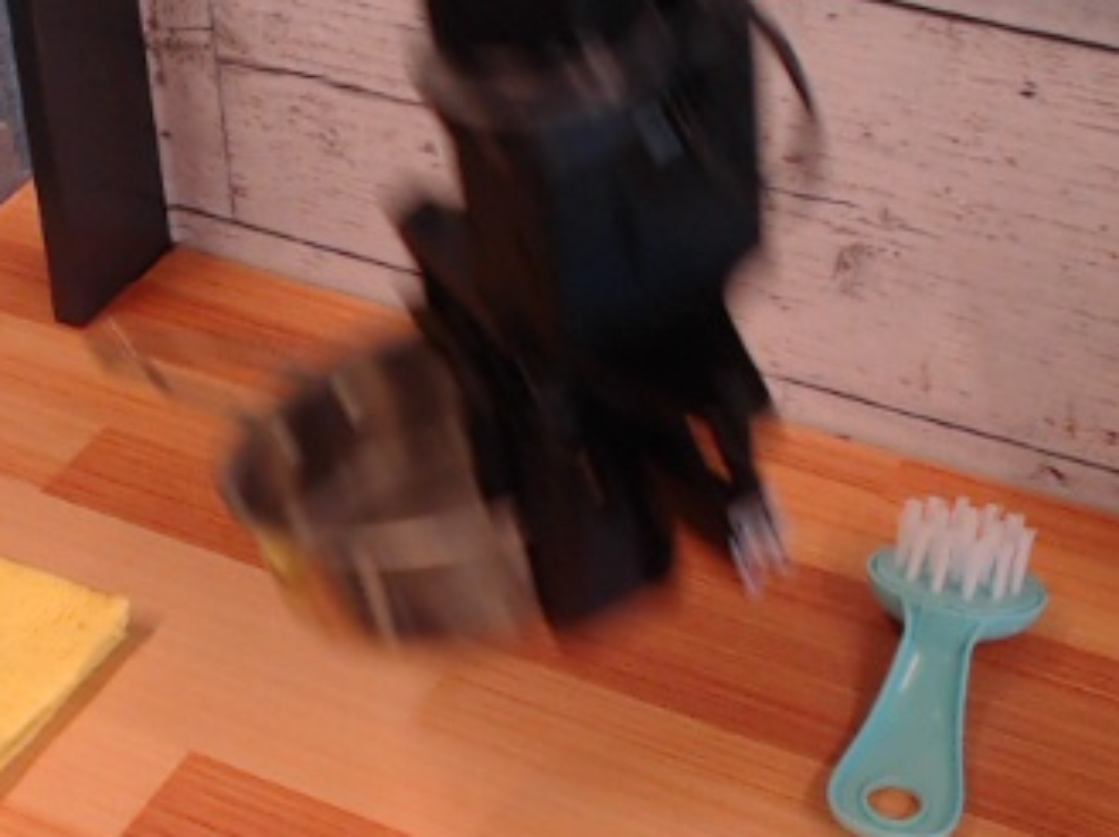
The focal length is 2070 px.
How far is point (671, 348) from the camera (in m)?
0.340
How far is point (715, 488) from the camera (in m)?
0.340
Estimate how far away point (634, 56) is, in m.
0.320
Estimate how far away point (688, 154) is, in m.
0.339
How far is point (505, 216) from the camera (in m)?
0.340
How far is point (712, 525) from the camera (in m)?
0.342
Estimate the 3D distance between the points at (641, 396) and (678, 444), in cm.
1.8
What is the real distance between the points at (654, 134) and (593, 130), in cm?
1.3
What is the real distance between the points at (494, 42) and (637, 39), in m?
0.023
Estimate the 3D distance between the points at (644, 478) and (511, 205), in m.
0.052
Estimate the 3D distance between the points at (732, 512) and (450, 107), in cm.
7.8
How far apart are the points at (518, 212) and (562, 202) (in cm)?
0.9
